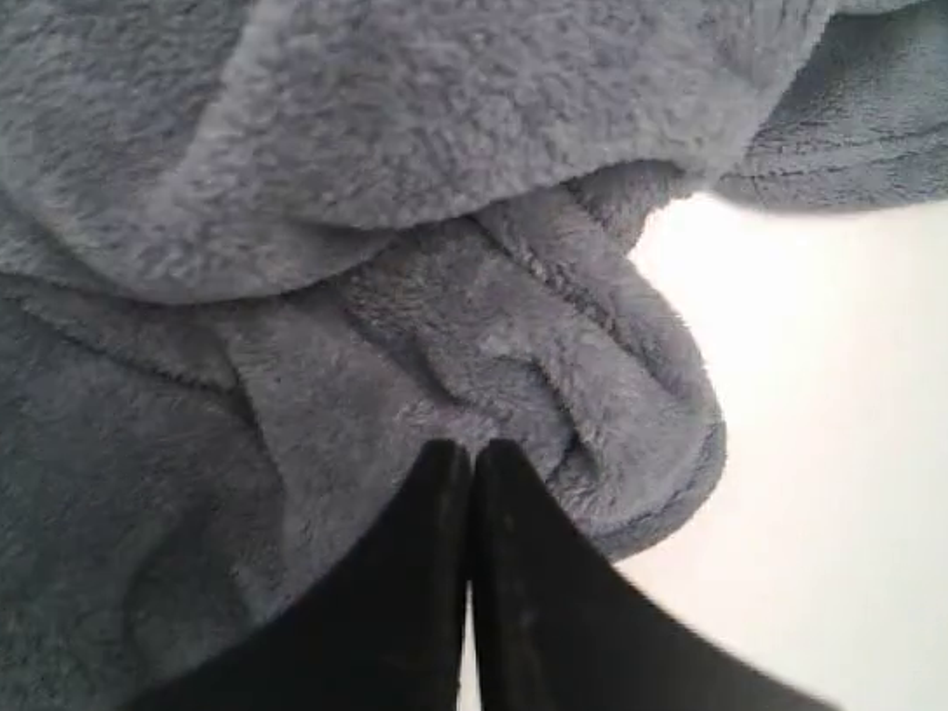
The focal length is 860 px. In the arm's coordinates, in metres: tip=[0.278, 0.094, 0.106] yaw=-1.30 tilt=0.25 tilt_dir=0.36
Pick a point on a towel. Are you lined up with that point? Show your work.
Towel: at (277, 204)
Where the gripper would land: (469, 408)
Offset right in the image: about -0.034 m
Offset up in the image: about 0.048 m
Image right, in the arm's axes = (cos(yaw), sin(yaw)) = (cos(-1.30), sin(-1.30)) = (0.267, -0.964)
Image up, in the arm's axes = (-sin(yaw), cos(yaw)) = (0.964, 0.267)
Move = offset right * image right + offset up * image up = -0.034 * (0.267, -0.964) + 0.048 * (0.964, 0.267) = (0.037, 0.046) m
New position = tip + move = (0.278, 0.094) + (0.037, 0.046) = (0.315, 0.140) m
Length of the move = sqrt(0.037^2 + 0.046^2) = 0.059 m
Lined up (within 0.02 m)? 0.059 >= 0.02, so no
